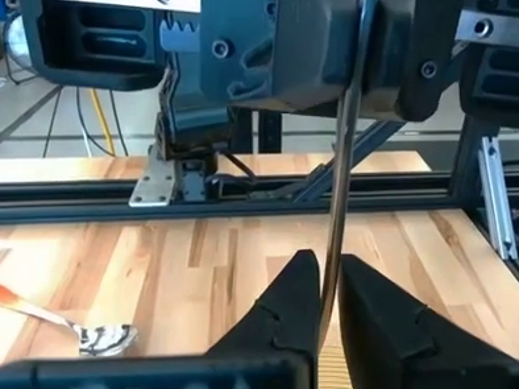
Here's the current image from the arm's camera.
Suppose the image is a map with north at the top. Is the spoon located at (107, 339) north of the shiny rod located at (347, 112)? no
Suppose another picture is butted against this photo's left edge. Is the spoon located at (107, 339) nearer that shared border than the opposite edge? yes
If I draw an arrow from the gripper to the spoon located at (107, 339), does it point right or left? left
